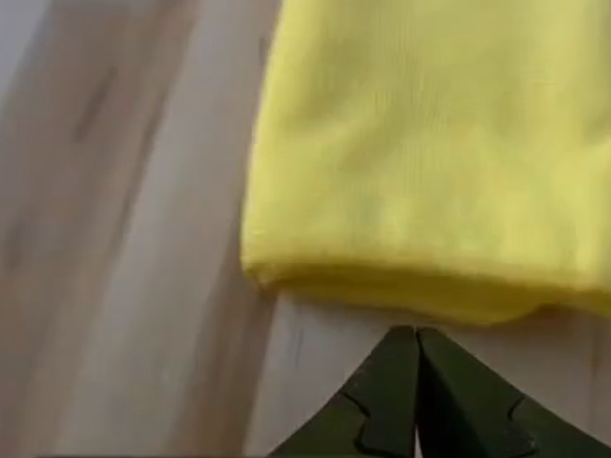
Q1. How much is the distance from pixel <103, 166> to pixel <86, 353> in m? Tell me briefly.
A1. Somewhere around 0.054m.

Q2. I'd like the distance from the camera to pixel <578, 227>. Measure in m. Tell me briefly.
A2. 0.131m, roughly.

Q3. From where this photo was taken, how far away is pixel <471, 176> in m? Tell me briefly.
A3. Maybe 0.138m.

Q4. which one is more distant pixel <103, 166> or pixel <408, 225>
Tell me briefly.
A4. I think pixel <103, 166>.

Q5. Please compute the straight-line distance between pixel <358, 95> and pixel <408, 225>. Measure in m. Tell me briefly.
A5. Looks like 0.040m.

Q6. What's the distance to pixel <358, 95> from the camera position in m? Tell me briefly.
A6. Roughly 0.148m from the viewpoint.

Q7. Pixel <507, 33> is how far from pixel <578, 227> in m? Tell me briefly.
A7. Looks like 0.065m.

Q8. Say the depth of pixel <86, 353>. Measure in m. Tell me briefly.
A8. It's roughly 0.144m from the lens.

